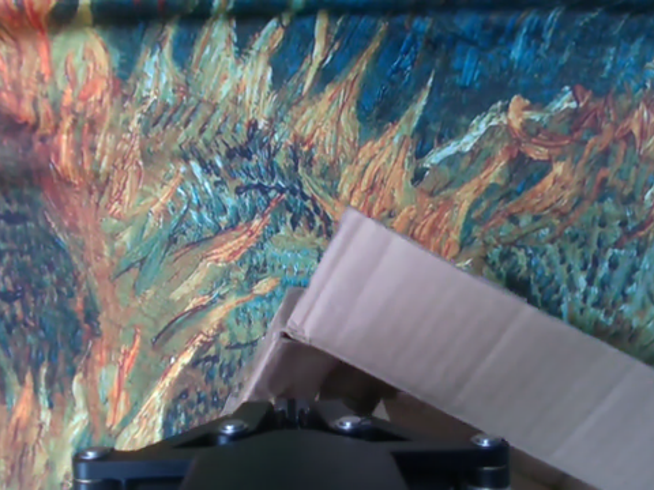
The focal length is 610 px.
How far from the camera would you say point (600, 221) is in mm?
378

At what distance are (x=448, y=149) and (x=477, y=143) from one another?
0.68 inches

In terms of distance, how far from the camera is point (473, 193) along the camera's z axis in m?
0.372

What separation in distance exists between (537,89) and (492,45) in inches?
1.46

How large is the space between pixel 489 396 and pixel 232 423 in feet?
0.415

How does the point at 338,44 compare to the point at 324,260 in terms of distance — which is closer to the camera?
the point at 324,260

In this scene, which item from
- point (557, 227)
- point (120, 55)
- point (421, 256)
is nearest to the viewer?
point (421, 256)

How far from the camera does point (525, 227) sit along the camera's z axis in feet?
1.237

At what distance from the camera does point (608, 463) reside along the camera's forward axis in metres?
0.236

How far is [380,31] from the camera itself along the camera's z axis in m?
0.359

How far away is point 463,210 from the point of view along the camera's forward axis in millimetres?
374

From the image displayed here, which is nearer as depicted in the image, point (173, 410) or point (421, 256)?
point (421, 256)

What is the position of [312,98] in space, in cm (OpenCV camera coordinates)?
(-0.9, -8.7, 36.3)

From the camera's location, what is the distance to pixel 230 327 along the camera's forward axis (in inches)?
14.78

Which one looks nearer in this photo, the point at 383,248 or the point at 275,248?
the point at 383,248

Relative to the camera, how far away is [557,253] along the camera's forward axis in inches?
14.93

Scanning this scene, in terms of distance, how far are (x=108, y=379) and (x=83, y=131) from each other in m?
0.151

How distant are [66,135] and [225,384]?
17.7cm

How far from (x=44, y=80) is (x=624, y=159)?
0.345 m

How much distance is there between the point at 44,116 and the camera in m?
0.354

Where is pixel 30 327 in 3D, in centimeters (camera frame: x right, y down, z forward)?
(-18.0, 5.0, 37.0)

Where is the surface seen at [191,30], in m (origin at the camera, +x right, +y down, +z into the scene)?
(-0.079, -0.124, 0.353)

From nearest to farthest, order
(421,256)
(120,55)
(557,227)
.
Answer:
1. (421,256)
2. (120,55)
3. (557,227)
